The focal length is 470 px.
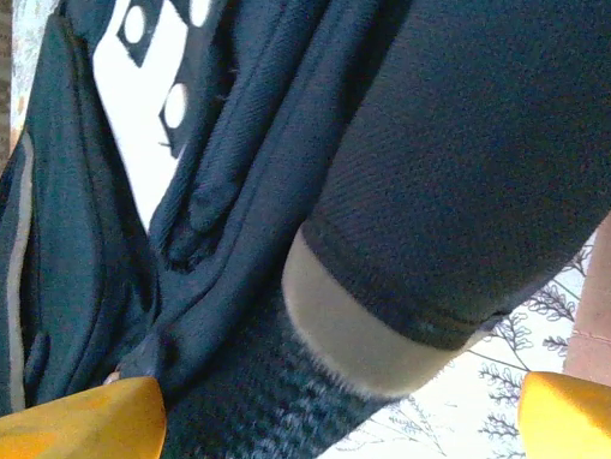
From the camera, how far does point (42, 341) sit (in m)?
0.208

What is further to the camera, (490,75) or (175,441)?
(175,441)

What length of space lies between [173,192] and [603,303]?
114 mm

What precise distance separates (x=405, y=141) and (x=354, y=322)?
2.7 centimetres

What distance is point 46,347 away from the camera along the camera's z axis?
0.679 feet

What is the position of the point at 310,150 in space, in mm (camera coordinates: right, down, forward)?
(1, -17, 99)

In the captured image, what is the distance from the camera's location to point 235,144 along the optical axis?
0.117 m

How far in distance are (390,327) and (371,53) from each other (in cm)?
5.7

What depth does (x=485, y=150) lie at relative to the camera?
6.0 cm

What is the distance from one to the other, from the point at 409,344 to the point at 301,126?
5.4 cm

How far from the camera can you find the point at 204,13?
129 mm

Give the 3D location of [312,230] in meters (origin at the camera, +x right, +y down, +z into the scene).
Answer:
(0.001, 0.000, 0.075)

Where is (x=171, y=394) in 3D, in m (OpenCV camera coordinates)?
(-0.030, 0.037, 0.107)

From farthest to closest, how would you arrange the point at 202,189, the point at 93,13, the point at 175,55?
the point at 93,13, the point at 175,55, the point at 202,189

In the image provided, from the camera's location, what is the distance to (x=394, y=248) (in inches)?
2.56

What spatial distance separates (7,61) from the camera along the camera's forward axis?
65.5 centimetres

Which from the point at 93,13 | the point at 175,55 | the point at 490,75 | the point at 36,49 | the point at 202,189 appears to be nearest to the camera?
the point at 490,75

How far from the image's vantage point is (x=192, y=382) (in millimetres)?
103

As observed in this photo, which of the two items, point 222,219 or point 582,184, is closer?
point 582,184

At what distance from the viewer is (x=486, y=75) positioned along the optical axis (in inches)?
2.34

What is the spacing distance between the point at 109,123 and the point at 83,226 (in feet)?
0.148

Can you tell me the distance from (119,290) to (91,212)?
0.034 meters

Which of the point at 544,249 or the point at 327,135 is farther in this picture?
the point at 327,135
